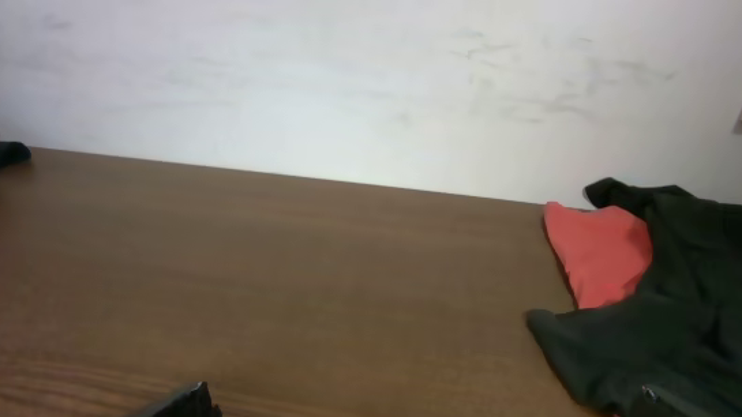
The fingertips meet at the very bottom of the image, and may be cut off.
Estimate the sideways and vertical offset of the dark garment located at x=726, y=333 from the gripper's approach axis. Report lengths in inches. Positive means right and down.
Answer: (8.6, 4.7)
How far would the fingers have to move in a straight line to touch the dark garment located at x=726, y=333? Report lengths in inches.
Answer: 12.3
